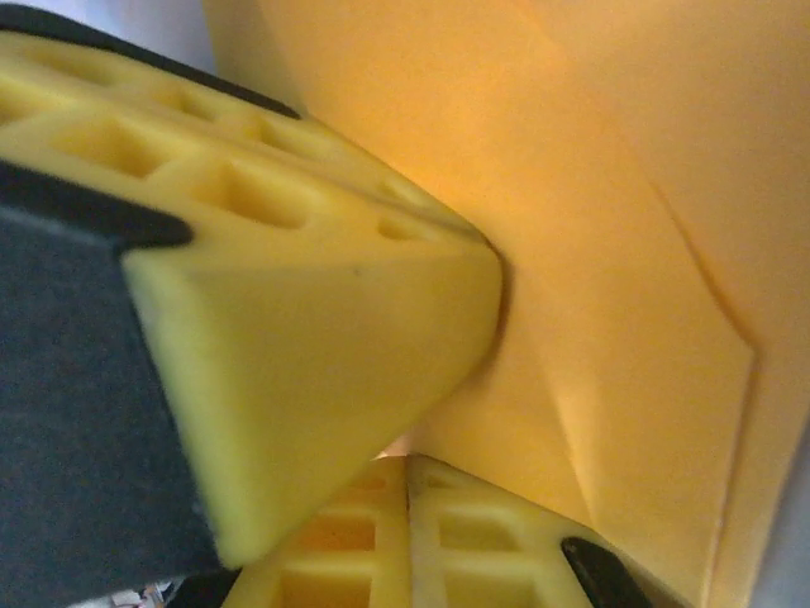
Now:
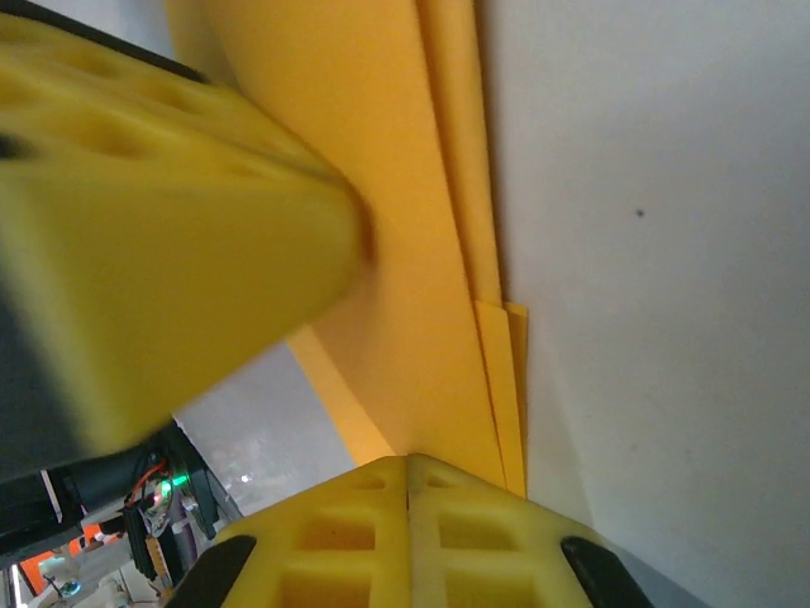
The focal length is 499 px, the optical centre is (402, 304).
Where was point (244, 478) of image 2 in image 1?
hidden
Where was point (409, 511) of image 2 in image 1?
on the gripper
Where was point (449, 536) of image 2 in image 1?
on the gripper
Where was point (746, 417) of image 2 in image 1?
out of view
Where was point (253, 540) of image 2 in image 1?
on the gripper
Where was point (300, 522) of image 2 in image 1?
on the gripper
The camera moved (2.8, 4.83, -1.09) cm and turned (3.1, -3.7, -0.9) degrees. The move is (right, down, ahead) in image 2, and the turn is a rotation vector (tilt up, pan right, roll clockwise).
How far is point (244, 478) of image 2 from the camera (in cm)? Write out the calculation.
In image 1: hidden, so can't triangulate
Depth by eye ≈ 22.3 cm
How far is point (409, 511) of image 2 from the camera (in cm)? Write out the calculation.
In image 1: it moves with the camera, so can't triangulate
Depth by eye ≈ 7.0 cm
